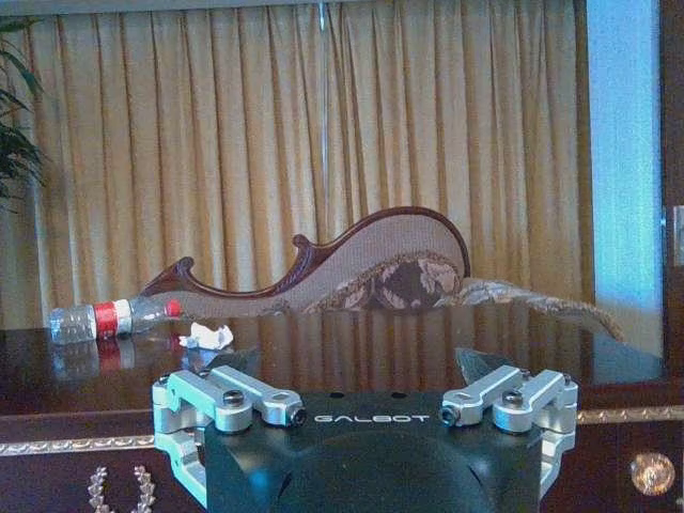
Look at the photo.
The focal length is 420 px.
| far object point column 543, row 51 vs the bottle at column 107, row 319 | point column 543, row 51 |
| camera-to-point column 241, row 80 distance | 2.5 meters |
| the bottle at column 107, row 319 ↔ point column 35, row 488 distance | 0.3 meters |
| point column 543, row 51 ↔ point column 108, row 72 distance | 2.6 meters |
| camera depth of point column 32, row 243 | 2.5 meters |
| depth excess of point column 108, row 72 over point column 35, row 488 | 2.0 meters |
| point column 63, row 300 depth value | 2.5 meters |
